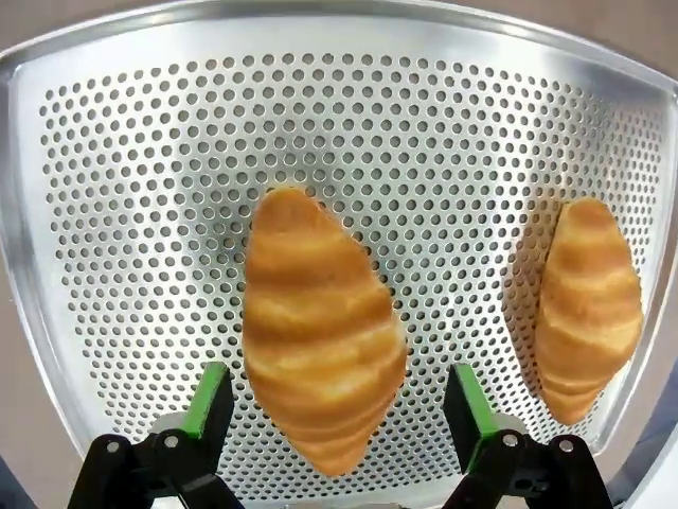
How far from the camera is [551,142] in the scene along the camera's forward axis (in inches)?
6.53

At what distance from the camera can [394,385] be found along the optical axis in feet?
0.51

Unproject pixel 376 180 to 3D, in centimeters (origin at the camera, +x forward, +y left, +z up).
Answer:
(16.2, -1.6, 3.5)

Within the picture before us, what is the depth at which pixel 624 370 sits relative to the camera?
23.4cm

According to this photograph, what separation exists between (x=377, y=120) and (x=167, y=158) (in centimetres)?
9.0

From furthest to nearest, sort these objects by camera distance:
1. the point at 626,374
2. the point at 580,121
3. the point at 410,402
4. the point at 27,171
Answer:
the point at 626,374
the point at 410,402
the point at 580,121
the point at 27,171

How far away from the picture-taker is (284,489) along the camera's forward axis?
8.64 inches

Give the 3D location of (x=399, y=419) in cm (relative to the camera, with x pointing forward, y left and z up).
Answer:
(20.9, -3.5, -9.1)

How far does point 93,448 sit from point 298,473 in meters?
0.17

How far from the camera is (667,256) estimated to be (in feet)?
0.65

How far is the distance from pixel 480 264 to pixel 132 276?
0.550 feet

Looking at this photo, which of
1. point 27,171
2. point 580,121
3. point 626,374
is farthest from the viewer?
point 626,374

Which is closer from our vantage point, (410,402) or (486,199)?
(486,199)

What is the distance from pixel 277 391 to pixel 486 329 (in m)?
0.12

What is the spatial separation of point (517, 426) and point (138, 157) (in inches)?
6.79

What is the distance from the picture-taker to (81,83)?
128 mm

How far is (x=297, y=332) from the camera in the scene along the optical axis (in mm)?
136

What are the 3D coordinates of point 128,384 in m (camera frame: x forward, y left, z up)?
(0.181, 0.115, -0.067)

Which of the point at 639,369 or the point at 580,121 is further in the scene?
the point at 639,369

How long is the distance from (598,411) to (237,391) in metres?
0.28

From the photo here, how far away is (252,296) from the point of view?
14.0 cm

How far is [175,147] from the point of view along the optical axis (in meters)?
0.15

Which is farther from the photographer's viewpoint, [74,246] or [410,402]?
[410,402]
